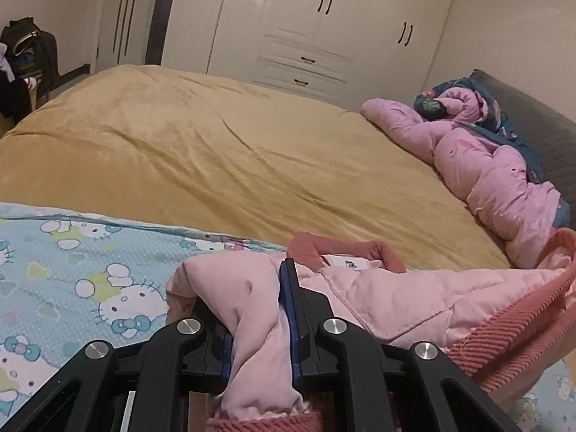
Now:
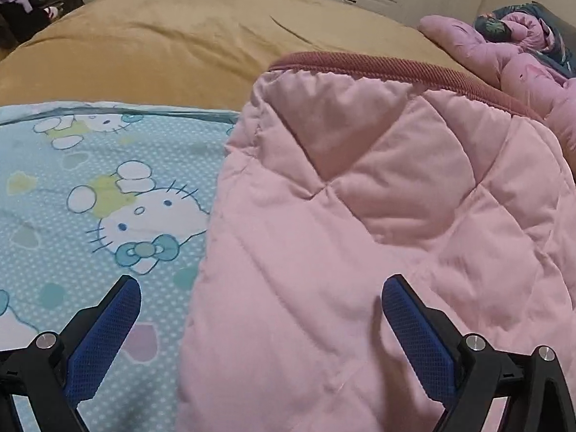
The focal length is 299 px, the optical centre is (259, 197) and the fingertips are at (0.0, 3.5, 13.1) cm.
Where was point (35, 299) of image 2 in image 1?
[59, 351]
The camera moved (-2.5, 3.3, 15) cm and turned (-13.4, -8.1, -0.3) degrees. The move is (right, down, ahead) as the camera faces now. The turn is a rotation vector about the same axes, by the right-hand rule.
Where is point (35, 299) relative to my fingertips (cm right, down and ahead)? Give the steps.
Match in image 1: (59, 351)
Lens distortion: too large to triangulate
Estimated depth ≈ 16.2 cm
Right of the camera ≈ -16.4 cm
Down from the camera ≈ 7.4 cm
Offset = (right, down, depth) - fingertips = (-16.4, 7.4, 16.2) - (0.0, 3.5, 13.1) = (-16.4, 3.9, 3.1) cm
If I closed now, would that point be between the fingertips? no
